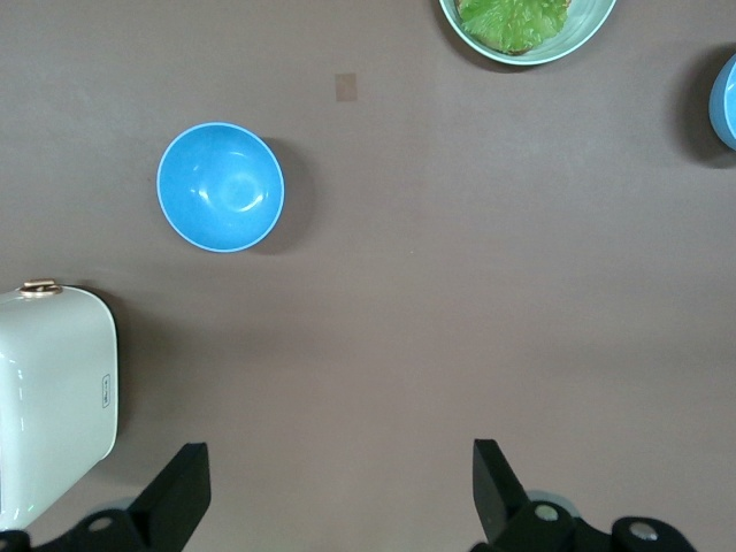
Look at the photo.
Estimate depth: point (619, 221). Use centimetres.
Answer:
Approx. 52.7 cm
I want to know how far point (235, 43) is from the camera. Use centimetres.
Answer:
Approx. 48.9 cm
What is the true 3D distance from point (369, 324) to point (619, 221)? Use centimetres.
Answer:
Approx. 32.4 cm
